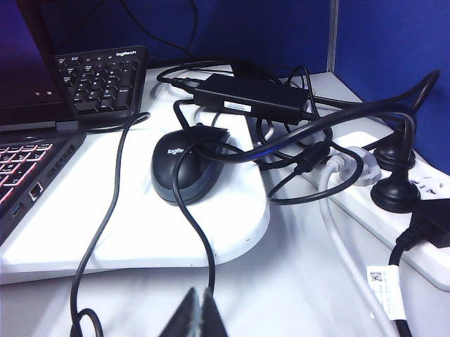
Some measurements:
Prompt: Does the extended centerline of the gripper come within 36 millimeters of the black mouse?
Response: no

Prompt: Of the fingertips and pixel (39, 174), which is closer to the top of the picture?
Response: pixel (39, 174)

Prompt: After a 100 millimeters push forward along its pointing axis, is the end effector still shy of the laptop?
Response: yes

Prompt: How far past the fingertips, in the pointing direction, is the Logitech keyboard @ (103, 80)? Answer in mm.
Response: 354

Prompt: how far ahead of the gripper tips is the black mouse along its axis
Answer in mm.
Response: 146

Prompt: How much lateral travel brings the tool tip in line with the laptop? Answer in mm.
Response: 201 to the left

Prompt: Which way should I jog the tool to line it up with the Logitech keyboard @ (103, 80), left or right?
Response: left

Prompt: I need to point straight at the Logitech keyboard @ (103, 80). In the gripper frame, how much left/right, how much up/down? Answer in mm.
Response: 163 to the left, then 41 down

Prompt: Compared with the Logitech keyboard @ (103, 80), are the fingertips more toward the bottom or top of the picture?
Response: bottom

